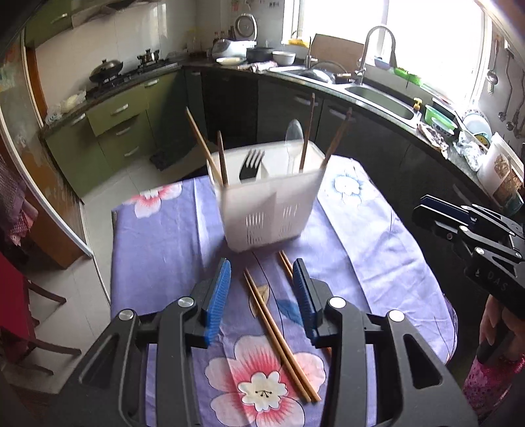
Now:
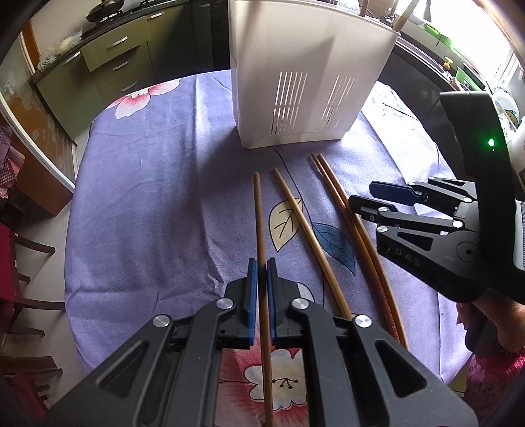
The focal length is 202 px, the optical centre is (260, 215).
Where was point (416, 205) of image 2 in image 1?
[359, 274]
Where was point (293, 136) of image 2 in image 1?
[264, 243]
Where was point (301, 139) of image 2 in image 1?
[270, 242]
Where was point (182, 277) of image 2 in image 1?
hidden
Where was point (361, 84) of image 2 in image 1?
[303, 206]
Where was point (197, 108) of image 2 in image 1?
[198, 218]
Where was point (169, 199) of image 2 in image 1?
[188, 287]
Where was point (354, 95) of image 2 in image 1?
[300, 212]
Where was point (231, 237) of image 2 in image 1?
[227, 310]
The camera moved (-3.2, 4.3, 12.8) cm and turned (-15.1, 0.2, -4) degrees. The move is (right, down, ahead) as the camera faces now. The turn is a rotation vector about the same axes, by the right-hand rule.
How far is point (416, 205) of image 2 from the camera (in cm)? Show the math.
In image 1: (359, 274)
Lens distortion: too large to triangulate
Depth ≈ 20.0 cm
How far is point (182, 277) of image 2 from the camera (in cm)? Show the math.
In image 1: hidden, so can't triangulate
Depth ≈ 15.7 cm
